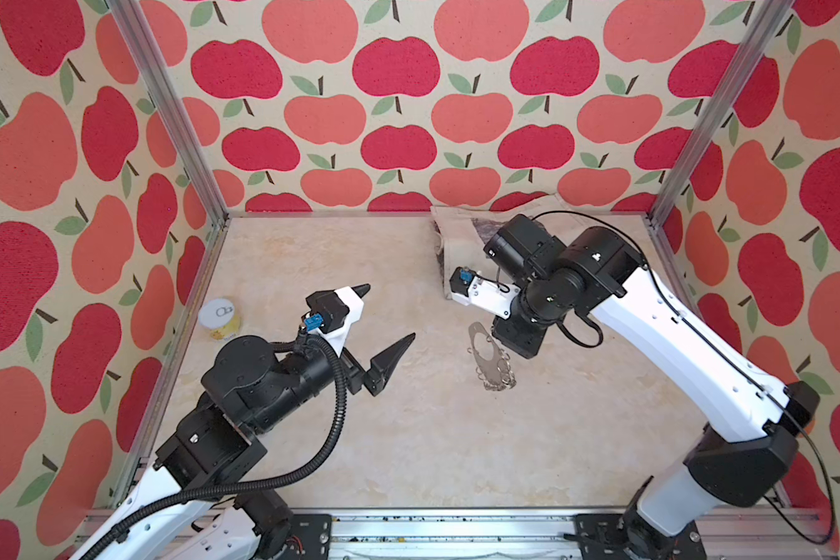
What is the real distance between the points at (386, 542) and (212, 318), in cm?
55.5
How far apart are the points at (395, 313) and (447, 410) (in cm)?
24.6
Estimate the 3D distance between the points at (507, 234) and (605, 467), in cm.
54.5
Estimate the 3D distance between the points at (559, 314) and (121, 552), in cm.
50.7
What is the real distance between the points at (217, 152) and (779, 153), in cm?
120.3
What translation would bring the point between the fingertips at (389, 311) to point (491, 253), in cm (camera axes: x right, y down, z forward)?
12.8, -7.5, -3.4
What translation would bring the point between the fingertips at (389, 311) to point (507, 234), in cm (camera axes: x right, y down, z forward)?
14.3, -9.8, -6.1
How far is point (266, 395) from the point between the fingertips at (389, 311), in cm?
19.3
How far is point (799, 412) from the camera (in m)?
0.422
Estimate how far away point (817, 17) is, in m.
0.779
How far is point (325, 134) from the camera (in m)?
1.104
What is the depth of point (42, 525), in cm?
68.1
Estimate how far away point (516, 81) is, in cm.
100.7
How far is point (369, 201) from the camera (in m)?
1.262
